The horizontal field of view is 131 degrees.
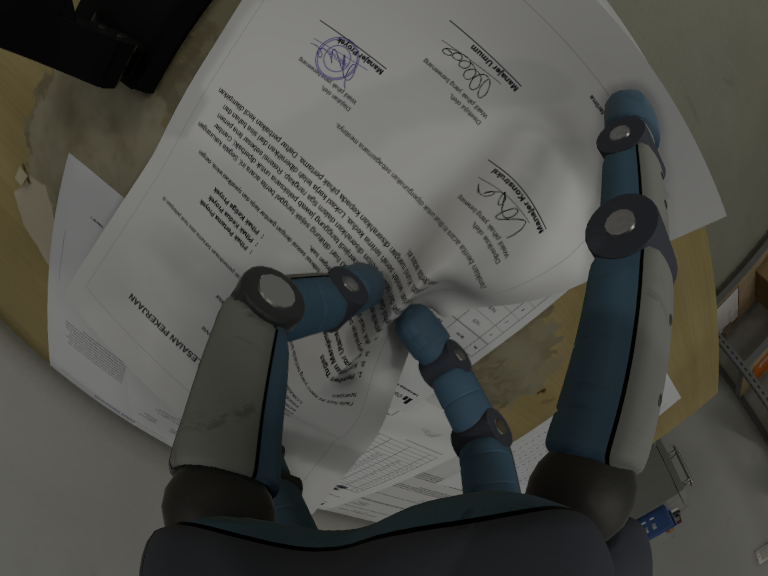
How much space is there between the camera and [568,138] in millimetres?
111

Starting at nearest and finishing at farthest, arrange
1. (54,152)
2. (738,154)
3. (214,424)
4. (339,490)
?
(214,424), (54,152), (339,490), (738,154)

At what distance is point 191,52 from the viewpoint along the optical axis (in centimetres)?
12.1

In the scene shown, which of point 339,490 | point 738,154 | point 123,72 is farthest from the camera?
point 738,154

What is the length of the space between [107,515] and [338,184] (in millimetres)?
410

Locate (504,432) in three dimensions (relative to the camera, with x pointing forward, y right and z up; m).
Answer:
(0.111, 0.045, -0.054)

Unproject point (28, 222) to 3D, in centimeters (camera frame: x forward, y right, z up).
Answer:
(16.1, -29.4, 5.4)

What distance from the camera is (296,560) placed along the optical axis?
0.030 meters

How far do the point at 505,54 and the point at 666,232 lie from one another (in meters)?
0.093

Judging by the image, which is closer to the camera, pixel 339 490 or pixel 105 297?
pixel 105 297

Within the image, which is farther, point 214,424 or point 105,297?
point 105,297

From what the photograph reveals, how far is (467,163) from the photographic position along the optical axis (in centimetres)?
12.8

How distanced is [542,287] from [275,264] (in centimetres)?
12.2

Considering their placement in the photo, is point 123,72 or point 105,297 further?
point 105,297

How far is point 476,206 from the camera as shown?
11.8cm

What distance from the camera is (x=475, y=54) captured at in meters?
0.105

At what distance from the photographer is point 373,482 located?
0.362 m

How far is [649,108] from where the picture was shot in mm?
66

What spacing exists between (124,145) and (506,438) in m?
0.246

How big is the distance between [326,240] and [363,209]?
2.2 cm

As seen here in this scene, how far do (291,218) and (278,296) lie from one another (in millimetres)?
84

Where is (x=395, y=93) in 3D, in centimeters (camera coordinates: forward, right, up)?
(12.3, 0.5, 8.0)

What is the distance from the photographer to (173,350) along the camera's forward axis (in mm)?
168
